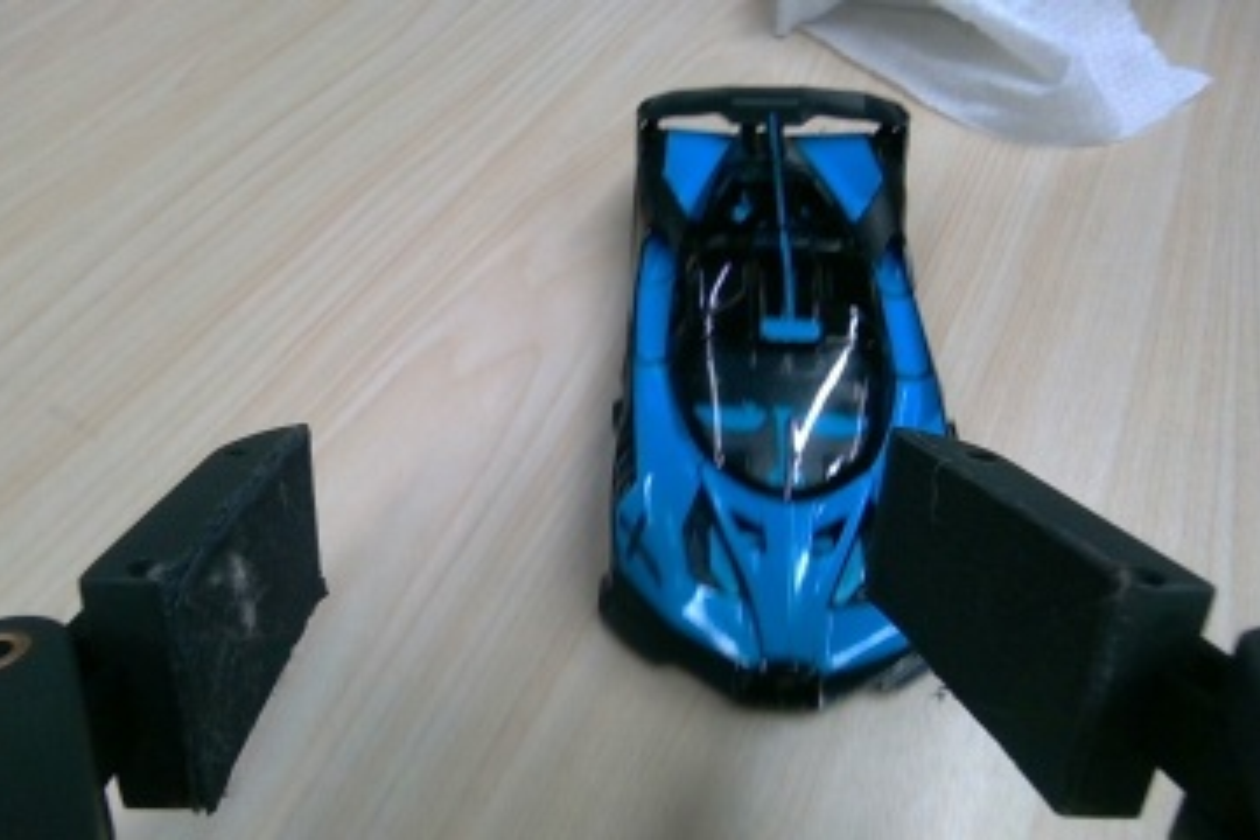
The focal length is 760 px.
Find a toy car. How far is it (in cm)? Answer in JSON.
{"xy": [778, 372], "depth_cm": 15.3}
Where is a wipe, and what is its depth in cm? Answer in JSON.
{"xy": [1044, 71], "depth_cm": 22.2}
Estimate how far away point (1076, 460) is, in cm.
16.8
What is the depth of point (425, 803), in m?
0.138
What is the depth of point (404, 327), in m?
0.205
